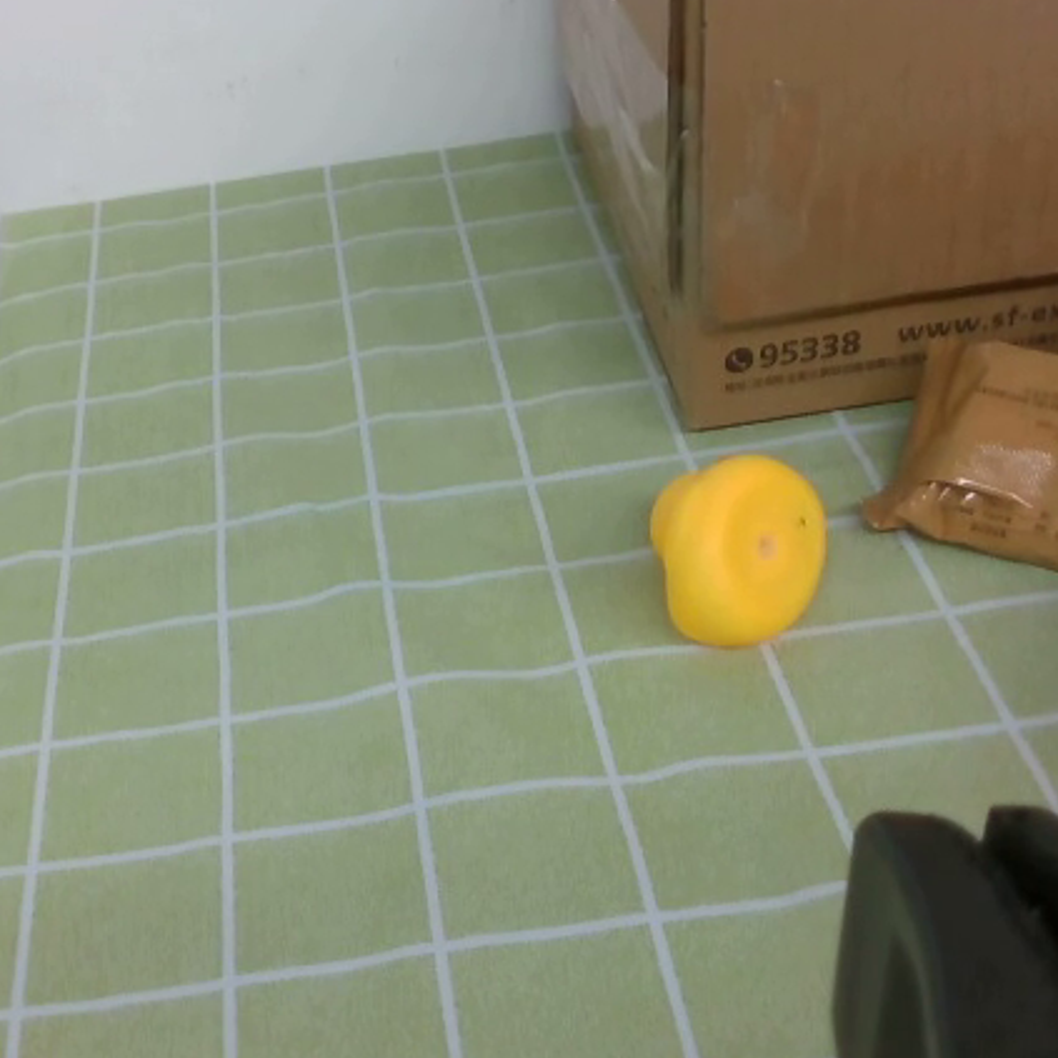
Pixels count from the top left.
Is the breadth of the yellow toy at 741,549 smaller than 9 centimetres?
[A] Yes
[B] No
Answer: A
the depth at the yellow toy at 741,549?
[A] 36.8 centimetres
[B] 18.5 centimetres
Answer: A
